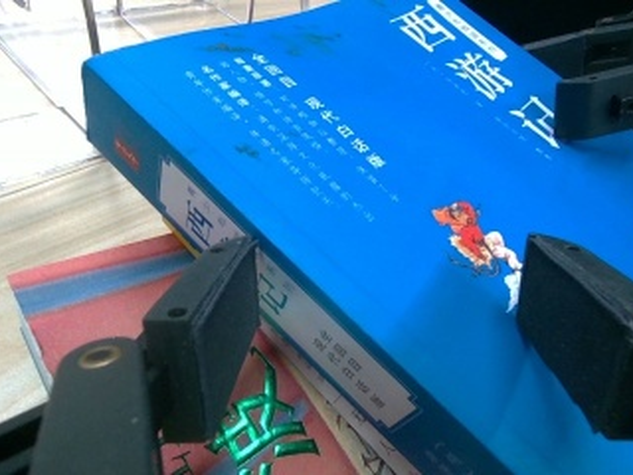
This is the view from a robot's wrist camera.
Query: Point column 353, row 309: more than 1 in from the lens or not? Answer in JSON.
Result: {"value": true}
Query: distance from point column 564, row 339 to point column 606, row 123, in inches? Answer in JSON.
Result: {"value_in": 4.8}
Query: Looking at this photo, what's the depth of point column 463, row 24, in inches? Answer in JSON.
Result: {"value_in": 7.9}
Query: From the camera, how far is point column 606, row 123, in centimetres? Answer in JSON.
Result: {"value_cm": 15.6}
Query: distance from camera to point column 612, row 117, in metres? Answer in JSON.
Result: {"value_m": 0.155}
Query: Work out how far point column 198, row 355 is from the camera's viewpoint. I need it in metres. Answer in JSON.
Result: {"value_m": 0.066}
